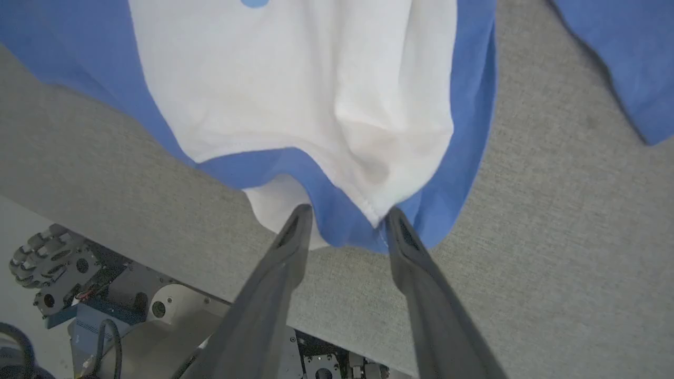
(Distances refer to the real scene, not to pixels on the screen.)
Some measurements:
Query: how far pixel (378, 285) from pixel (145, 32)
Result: ~19.8 cm.
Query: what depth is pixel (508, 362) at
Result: ~14.2 cm.
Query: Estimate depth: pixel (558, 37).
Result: ~12.5 cm.
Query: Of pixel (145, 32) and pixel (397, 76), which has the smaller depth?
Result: Pixel (397, 76).
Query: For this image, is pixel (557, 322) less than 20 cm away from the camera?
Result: Yes.
